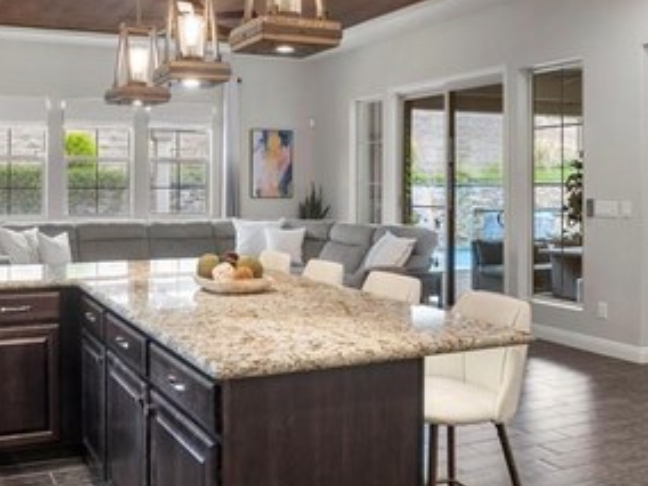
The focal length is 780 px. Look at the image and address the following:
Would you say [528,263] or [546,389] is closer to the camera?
[546,389]

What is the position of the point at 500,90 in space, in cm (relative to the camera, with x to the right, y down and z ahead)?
(162, -144, 737)

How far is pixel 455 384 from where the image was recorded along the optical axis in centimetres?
281

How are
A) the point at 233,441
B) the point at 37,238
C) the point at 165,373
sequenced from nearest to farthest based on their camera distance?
the point at 233,441 < the point at 165,373 < the point at 37,238

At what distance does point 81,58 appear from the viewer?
8621 millimetres

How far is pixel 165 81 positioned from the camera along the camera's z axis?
128 inches

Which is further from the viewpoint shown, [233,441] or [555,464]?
[555,464]

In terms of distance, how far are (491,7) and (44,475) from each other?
5.61 metres

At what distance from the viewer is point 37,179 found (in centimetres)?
859

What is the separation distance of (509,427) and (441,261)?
12.3 ft

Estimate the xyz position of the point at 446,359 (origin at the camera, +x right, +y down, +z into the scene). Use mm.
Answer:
(438, 423, 2979)

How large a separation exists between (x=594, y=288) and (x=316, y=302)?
13.4ft

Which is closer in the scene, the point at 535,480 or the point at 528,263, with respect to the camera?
the point at 535,480

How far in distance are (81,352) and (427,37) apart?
5.53 m

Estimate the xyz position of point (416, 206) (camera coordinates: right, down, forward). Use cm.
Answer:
(96, -41, 848)

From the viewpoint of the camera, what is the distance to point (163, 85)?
3615 mm

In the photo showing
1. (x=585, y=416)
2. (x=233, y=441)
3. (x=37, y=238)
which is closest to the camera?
(x=233, y=441)

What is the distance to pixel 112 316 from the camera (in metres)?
2.99

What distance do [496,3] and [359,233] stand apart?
2.51 meters

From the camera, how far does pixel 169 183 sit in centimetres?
926

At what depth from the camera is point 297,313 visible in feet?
8.85

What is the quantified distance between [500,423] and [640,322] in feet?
12.7

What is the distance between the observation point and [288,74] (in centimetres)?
973
